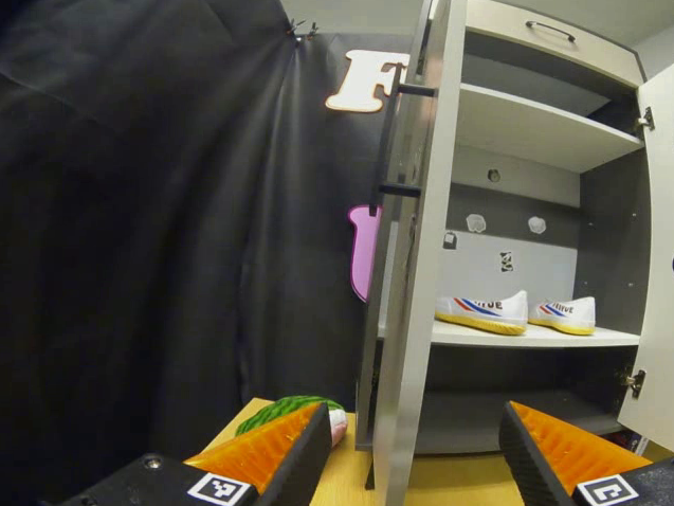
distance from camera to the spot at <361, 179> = 92 centimetres
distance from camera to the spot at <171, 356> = 71 centimetres
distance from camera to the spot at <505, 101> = 48 centimetres
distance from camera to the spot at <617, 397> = 42 centimetres
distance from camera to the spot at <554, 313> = 50 centimetres
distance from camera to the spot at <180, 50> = 49 centimetres
